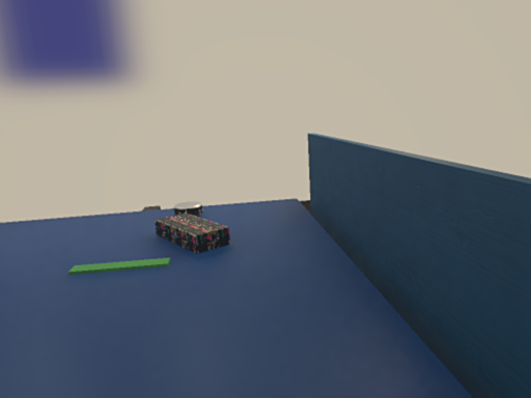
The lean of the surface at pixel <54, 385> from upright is 90 deg.
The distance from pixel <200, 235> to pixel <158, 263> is 11.2 cm.
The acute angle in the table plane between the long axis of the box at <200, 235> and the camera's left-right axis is 52 deg.
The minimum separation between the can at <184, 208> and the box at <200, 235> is 10.2 cm.
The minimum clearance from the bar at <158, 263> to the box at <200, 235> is 5.9 cm.
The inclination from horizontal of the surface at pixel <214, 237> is 89 deg.
